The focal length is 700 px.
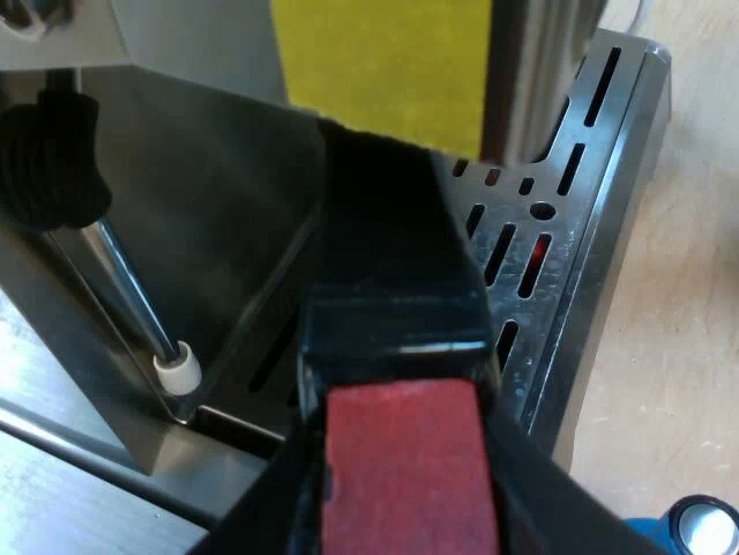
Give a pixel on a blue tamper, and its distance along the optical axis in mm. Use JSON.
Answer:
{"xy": [693, 526], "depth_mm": 211}

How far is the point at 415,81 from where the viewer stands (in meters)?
0.077

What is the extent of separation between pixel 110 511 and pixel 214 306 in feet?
0.249

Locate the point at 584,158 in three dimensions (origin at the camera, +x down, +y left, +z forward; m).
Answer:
(-0.063, -0.096, 0.326)

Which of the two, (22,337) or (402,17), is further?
(22,337)

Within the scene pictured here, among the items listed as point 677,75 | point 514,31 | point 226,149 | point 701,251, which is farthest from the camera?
point 677,75

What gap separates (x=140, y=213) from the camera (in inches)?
7.74

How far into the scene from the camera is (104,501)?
23.8 cm

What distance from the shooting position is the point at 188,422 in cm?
24.9

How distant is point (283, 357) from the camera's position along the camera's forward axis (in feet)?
0.864

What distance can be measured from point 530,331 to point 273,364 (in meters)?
0.099

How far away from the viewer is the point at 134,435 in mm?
231

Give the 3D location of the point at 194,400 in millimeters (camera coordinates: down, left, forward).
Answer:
(37, 65, 250)

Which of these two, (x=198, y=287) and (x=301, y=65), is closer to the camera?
(x=301, y=65)

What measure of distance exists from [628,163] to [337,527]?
289 millimetres

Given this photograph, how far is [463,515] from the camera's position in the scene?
7.7 cm

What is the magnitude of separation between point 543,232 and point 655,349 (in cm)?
8.4

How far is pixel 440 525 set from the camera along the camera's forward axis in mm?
77
